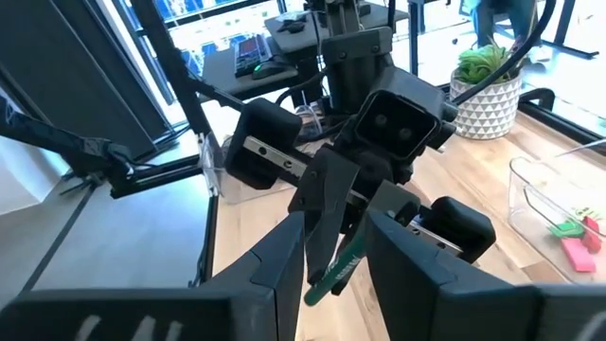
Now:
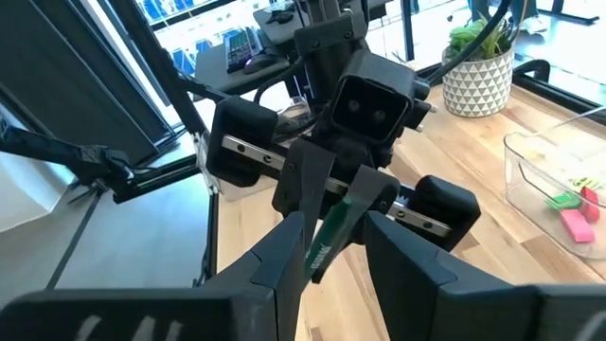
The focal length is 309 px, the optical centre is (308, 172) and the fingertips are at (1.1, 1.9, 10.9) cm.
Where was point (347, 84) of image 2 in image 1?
[378, 99]
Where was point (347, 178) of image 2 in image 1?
[367, 191]
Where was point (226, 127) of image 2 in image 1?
[251, 128]
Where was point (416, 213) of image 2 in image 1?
[430, 232]
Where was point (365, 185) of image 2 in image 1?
[385, 200]
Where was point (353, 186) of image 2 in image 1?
[374, 200]
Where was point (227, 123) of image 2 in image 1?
[252, 125]
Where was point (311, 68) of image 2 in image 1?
[334, 79]
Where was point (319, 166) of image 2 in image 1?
[343, 176]
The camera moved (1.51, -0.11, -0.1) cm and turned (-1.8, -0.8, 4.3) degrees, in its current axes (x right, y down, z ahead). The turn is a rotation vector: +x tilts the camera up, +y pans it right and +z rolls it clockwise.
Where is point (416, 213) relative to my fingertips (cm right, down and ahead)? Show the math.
In image 1: (430, 232)
Lens distortion: small
Corrected for the turn = (430, 232) rotated by (1.8, 0.8, -4.3) degrees = (438, 213)
Disparity in x = 438 − 416 = 22 px
Pixels from centre = 438 − 308 = 130 px
Depth = (focal length × move right − pixels from centre × move ahead) ÷ disparity = (309 × 1.51 − 130 × (-0.1)) ÷ 22 = (466.59 − (-13)) ÷ 22 = 479.59 ÷ 22 = 21.8 cm
Right of the camera = (x − centre x) × depth ÷ focal length = (416 − 308) × 21.8 ÷ 309 = 7.6 cm
Down from the camera = (y − centre y) × depth ÷ focal length = (213 − 172) × 21.8 ÷ 309 = 2.9 cm
From the fingertips = (right, down, depth) − fingertips = (7.6, 2.9, 21.8) − (1.1, 1.9, 10.9) = (6.5, 1.0, 10.9) cm
Between the fingers? no
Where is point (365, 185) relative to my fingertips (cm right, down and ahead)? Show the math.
In image 1: (385, 200)
Lens distortion: small
Corrected for the turn = (385, 200) rotated by (1.8, 0.8, -4.3) degrees = (391, 184)
Disparity in x = 391 − 365 = 26 px
Pixels from centre = 391 − 308 = 83 px
Depth = (focal length × move right − pixels from centre × move ahead) ÷ disparity = (309 × 1.51 − 83 × (-0.1)) ÷ 26 = (466.59 − (-8.3)) ÷ 26 = 474.89 ÷ 26 = 18.3 cm
Right of the camera = (x − centre x) × depth ÷ focal length = (365 − 308) × 18.3 ÷ 309 = 3.4 cm
Down from the camera = (y − centre y) × depth ÷ focal length = (185 − 172) × 18.3 ÷ 309 = 0.8 cm
From the fingertips = (right, down, depth) − fingertips = (3.4, 0.8, 18.3) − (1.1, 1.9, 10.9) = (2.3, -1.1, 7.4) cm
Between the fingers? no
